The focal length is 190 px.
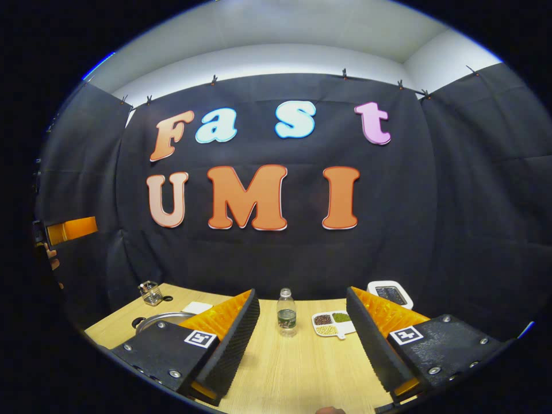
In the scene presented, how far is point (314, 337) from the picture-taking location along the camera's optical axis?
16.97 inches

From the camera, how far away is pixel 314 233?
77.2cm

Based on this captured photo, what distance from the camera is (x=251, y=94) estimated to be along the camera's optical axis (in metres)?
0.81

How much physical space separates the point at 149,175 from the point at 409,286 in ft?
4.91

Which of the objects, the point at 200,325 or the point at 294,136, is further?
the point at 294,136

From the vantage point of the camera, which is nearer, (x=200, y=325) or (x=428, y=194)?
(x=200, y=325)

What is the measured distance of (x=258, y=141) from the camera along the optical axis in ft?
2.57

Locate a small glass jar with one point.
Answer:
(149, 292)

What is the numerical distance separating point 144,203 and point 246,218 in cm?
56.4

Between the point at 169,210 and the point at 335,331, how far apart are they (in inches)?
34.31

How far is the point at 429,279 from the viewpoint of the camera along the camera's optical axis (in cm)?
60.4

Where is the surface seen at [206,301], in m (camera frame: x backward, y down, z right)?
(-0.663, 0.452, -0.314)

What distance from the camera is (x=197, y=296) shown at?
0.70 metres

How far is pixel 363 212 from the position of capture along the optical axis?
0.75m

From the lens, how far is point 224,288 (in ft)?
2.58

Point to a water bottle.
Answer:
(287, 313)

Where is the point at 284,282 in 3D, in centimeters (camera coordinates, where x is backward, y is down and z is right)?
(-77.8, 39.0, 3.0)

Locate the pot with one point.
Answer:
(163,318)

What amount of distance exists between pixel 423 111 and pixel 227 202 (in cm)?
132.7
